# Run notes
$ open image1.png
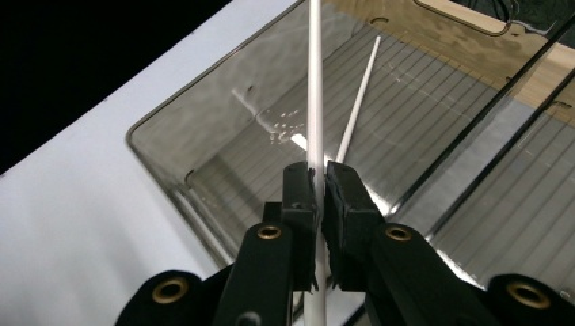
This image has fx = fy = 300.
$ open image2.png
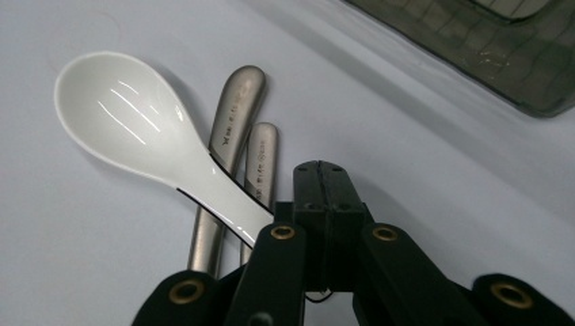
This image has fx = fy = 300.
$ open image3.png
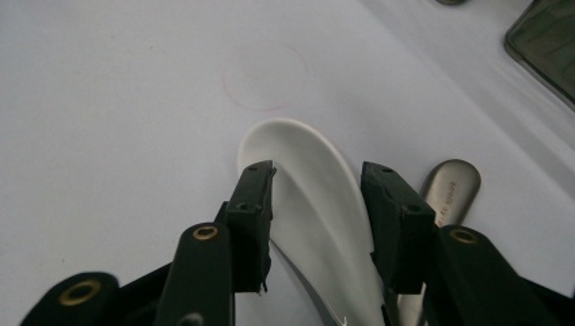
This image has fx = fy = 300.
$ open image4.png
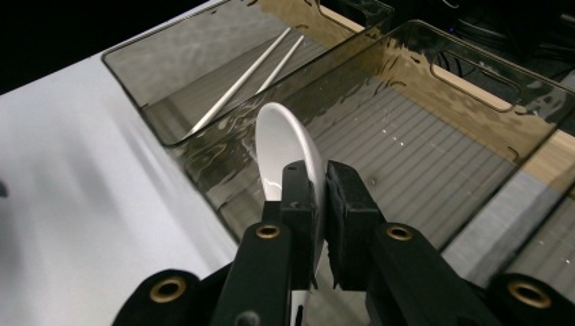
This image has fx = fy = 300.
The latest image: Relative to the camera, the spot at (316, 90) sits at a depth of 28.1 cm.
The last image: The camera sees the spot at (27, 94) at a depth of 38.4 cm.
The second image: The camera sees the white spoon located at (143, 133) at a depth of 13.1 cm.
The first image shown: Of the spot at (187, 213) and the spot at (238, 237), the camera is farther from the spot at (238, 237).
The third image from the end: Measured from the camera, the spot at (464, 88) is 12.6 cm away.
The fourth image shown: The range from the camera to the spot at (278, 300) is 4.9 cm.
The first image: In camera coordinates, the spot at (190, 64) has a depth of 32.5 cm.
